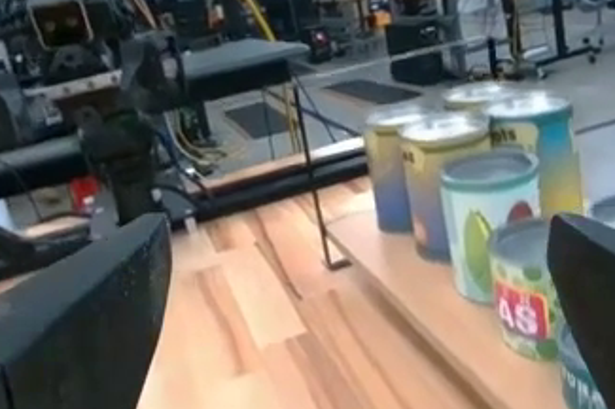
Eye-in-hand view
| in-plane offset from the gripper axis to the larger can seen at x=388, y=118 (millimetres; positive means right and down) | +53, +115 |
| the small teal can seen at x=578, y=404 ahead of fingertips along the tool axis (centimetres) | 12.6 |
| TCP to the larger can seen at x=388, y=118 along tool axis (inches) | 15.2 |
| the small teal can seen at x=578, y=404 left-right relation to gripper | right |
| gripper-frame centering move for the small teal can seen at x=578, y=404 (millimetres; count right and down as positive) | +114, +165 |
